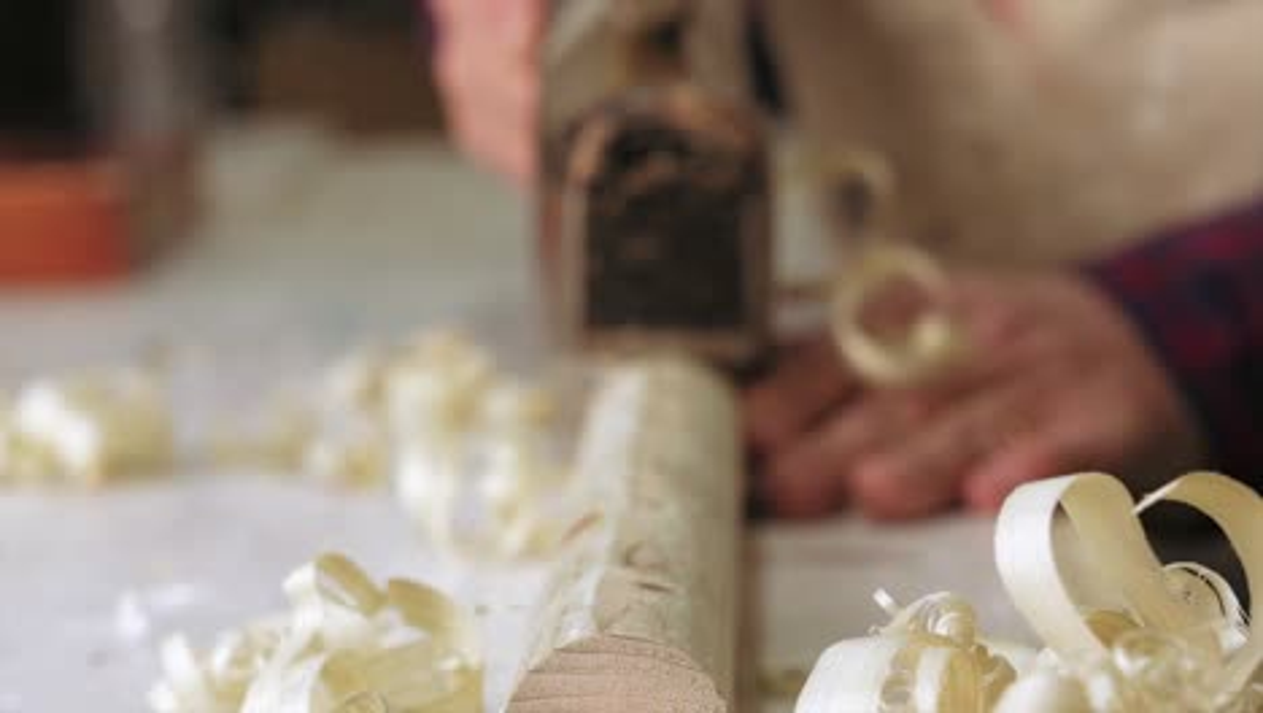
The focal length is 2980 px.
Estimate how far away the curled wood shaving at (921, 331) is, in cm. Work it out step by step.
Endpoints: (894, 242), (894, 387)
Real size ≈ 4.5 cm
Size in the image = 387 − 242 = 145 px
Depth = focal length × real size ÷ size in the image = 2980 × 4.5 ÷ 145 = 92.5 cm
